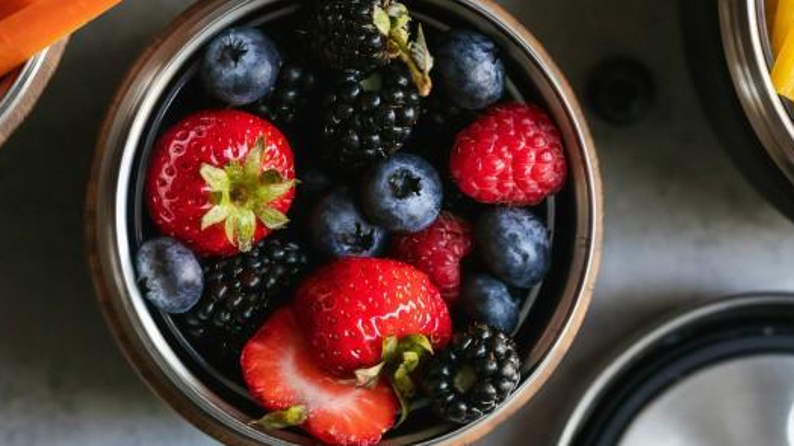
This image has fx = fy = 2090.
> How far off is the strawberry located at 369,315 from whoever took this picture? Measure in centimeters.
38.9
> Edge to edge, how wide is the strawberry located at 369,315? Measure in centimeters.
2.8
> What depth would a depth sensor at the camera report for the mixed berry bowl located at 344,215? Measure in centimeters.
40.3
